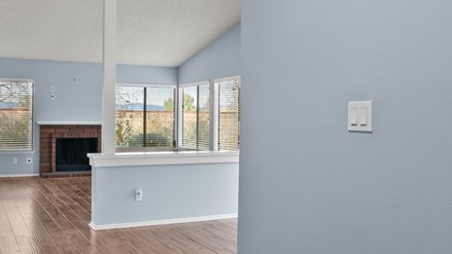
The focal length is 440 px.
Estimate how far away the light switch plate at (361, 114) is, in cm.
168.9
